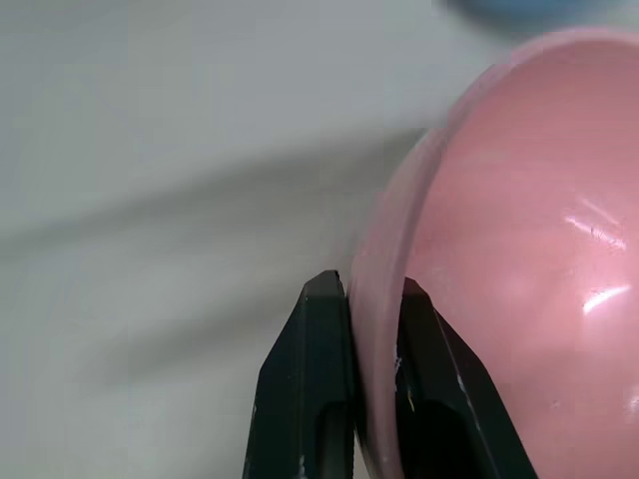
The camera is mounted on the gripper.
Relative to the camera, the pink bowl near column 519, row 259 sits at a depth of 133 millimeters.
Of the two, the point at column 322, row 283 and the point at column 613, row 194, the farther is the point at column 613, row 194.
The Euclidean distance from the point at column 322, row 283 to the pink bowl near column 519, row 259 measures 87 millimeters.
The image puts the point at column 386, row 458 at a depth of 61 millimeters.
